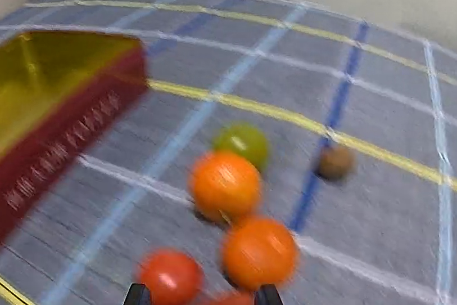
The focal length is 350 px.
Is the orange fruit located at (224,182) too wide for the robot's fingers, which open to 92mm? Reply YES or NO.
NO

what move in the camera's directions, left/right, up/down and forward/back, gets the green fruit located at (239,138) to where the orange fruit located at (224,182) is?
Left: 11mm, then down: 28mm, then back: 25mm

